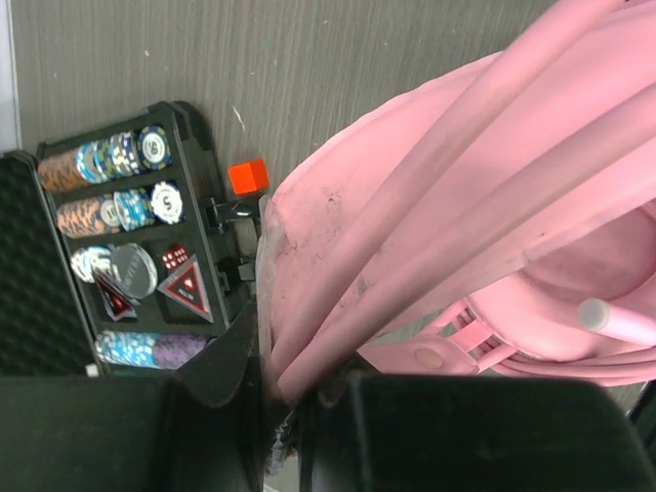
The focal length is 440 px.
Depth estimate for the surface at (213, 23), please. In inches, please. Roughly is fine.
15 in

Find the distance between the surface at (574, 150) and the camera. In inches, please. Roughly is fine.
3 in

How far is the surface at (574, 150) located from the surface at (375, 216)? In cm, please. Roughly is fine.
4 cm

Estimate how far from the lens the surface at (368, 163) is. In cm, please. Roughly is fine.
10 cm

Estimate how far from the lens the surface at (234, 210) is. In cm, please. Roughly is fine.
39 cm

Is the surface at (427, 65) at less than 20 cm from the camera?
no

